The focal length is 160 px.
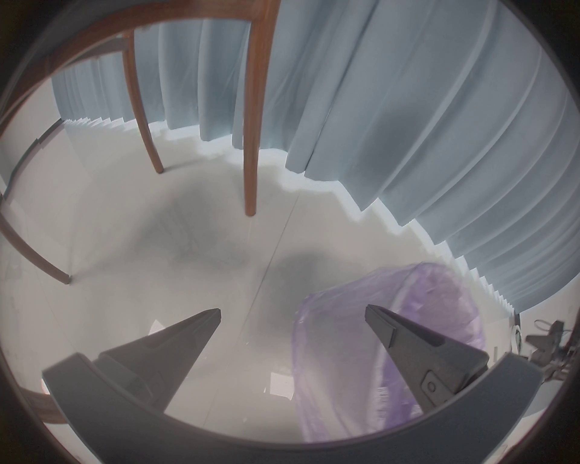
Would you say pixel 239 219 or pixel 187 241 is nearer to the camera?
pixel 187 241

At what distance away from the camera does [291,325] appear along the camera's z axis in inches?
11.53

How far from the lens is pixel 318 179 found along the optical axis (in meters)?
0.485

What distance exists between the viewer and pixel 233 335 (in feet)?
0.843

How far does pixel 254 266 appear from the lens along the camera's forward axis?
336 mm

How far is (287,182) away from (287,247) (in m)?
0.232

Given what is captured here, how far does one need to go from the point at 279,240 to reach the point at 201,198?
242mm

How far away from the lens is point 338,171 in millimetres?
476

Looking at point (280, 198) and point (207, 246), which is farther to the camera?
point (280, 198)

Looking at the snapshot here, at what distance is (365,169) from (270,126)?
1.032ft

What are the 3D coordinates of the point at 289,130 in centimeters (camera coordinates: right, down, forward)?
(0.0, -33.0, 45.6)

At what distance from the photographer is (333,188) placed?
541 millimetres

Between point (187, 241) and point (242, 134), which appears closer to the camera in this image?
point (187, 241)

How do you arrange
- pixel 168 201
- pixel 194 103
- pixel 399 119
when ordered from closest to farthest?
pixel 399 119 < pixel 168 201 < pixel 194 103

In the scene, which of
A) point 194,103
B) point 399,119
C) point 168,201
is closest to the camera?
point 399,119

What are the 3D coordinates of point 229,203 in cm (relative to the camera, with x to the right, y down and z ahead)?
(-16.1, -7.6, 40.0)

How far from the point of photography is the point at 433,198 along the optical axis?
369mm

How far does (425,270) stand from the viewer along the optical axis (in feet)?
0.430

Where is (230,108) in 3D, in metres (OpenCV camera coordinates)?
(-0.183, -0.379, 0.385)

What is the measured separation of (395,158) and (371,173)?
0.286ft

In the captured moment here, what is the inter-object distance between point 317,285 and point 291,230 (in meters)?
0.152

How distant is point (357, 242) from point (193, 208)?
46.9 cm

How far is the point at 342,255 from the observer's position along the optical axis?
409 mm
